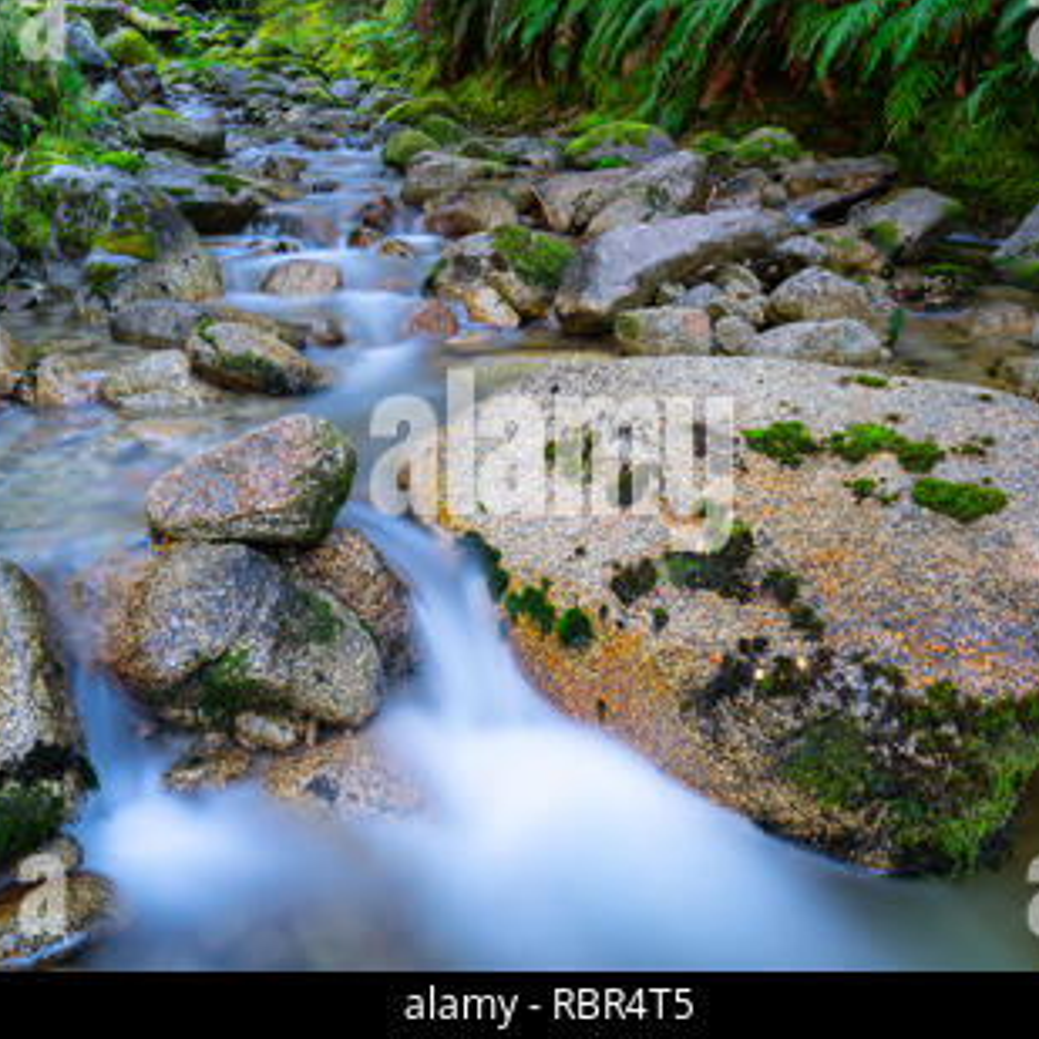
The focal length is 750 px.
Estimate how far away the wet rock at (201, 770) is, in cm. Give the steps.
Edges: (163, 773), (252, 761)
Real size ≈ 30.6 cm
Size in pixels = sqrt((252 - 163)^2 + (773 - 761)^2) = 90 px
Distance = focal length * real size / size in pixels = 750 * 30.6 / 90 = 255.0 cm
